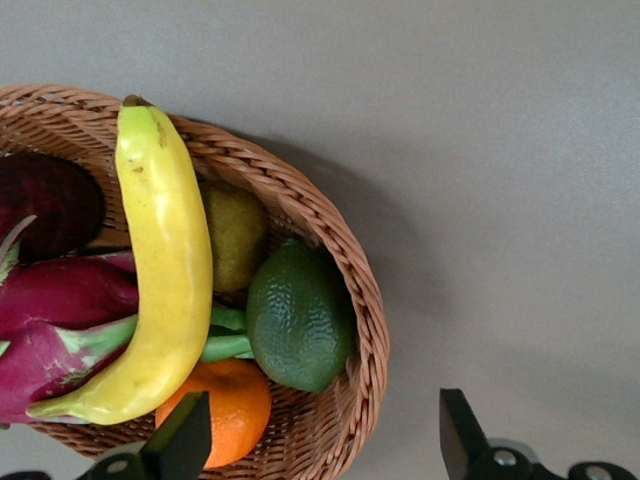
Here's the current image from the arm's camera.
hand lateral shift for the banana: Left 8.7 cm
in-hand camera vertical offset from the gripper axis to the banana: Up 6.9 cm
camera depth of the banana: 23.1 cm
